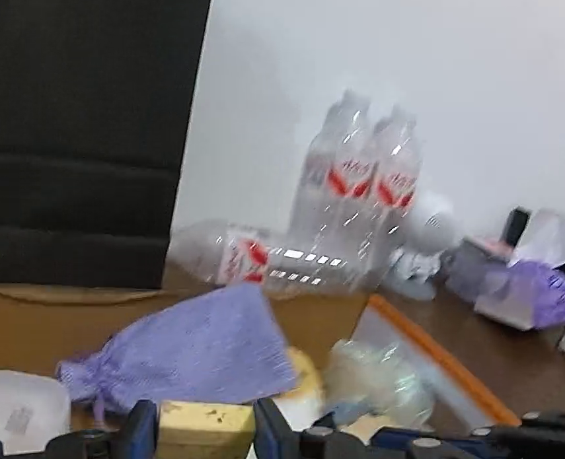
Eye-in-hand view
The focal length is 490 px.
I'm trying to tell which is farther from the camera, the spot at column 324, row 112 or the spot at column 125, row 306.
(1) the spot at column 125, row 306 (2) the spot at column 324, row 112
(2)
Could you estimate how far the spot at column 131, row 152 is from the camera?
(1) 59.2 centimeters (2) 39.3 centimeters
(2)
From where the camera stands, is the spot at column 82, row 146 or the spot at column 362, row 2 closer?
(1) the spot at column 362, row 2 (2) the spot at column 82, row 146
(2)
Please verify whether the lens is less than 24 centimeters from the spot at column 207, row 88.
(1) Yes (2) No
(2)
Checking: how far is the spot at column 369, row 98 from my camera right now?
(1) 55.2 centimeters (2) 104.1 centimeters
(1)
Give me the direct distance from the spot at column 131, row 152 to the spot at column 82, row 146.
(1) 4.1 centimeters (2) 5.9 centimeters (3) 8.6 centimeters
(1)
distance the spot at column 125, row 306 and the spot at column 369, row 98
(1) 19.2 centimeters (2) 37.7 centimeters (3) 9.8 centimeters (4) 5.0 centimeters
(2)
